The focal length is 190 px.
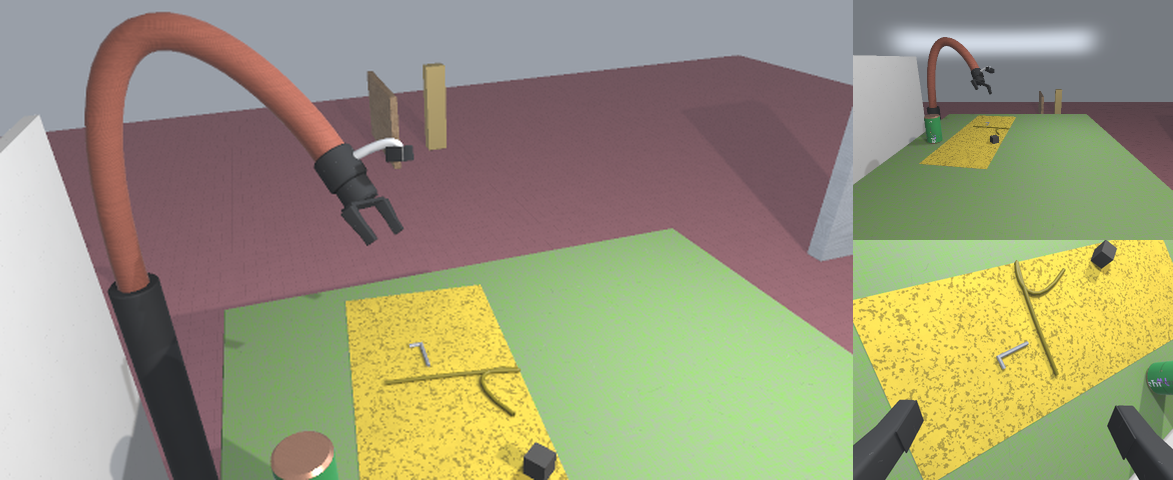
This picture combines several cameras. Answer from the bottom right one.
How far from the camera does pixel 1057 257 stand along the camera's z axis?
35.4 cm

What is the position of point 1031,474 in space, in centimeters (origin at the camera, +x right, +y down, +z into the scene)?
(2.8, 17.1, 28.9)

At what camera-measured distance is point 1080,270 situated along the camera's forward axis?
368 millimetres

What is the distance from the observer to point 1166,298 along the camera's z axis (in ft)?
1.455

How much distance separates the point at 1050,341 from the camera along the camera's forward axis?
32.6 centimetres

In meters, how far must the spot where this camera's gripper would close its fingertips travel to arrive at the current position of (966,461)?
0.194

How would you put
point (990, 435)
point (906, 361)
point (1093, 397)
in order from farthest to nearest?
1. point (1093, 397)
2. point (990, 435)
3. point (906, 361)

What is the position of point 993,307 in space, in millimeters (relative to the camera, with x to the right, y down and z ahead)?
(-31, -82, 300)

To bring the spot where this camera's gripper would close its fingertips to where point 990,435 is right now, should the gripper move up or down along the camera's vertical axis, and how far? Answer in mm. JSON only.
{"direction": "down", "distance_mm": 78}

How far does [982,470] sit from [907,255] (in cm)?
31.6

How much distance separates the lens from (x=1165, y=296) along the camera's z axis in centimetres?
44.4

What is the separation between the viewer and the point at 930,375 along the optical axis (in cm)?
25.8

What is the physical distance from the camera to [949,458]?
0.253m

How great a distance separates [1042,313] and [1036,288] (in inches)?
1.71

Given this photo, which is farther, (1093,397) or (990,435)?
(1093,397)

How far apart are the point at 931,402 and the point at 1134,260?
496 millimetres

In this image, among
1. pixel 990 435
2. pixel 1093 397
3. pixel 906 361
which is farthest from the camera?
pixel 1093 397

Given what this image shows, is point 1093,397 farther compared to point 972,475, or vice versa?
point 1093,397

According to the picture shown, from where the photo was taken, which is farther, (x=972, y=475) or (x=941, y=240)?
(x=941, y=240)

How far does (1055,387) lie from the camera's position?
31.9 centimetres

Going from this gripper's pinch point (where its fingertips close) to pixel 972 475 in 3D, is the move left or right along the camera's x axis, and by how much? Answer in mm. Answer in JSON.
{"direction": "left", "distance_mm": 57}

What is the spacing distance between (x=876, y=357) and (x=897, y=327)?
4.5cm

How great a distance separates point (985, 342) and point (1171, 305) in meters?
0.450

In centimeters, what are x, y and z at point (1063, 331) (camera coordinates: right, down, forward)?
(9.0, -5.0, 33.8)

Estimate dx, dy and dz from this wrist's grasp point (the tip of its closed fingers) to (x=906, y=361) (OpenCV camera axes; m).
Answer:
(-0.140, -0.029, 0.140)

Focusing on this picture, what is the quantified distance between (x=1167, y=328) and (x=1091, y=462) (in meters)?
0.342

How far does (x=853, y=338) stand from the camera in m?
0.236
